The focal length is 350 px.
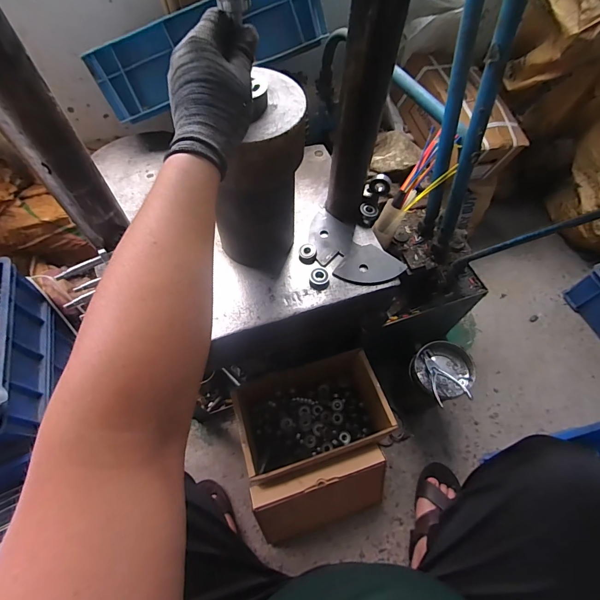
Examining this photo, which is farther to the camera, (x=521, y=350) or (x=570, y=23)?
(x=521, y=350)

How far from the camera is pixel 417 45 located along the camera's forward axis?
1.009 m

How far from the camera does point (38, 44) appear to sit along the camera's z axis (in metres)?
0.779

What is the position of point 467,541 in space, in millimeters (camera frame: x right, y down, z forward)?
(204, 296, 424)

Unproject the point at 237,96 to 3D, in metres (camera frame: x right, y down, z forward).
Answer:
(-0.059, -0.191, 0.326)

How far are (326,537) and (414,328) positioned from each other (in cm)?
54.7

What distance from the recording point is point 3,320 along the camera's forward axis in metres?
0.726

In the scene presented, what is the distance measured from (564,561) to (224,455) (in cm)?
69.5

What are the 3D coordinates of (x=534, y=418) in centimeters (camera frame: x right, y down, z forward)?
(64.2, 32.4, 94.9)

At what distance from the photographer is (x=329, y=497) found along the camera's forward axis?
767 millimetres

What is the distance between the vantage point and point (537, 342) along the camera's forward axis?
3.474ft

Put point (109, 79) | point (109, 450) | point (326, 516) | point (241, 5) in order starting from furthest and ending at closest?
point (326, 516) > point (109, 79) > point (241, 5) > point (109, 450)

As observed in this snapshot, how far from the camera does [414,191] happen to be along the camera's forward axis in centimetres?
67.1

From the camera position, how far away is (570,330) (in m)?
1.097

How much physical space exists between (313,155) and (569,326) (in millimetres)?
984

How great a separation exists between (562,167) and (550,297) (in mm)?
478

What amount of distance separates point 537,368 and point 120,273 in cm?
114.8

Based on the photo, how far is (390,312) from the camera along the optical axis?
77.6 cm

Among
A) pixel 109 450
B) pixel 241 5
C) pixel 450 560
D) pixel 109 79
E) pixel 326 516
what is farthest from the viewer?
pixel 326 516

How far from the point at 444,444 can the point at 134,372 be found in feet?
2.967

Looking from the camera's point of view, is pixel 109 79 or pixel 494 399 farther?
pixel 494 399

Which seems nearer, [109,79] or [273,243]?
[273,243]

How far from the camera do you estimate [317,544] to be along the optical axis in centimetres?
78.9
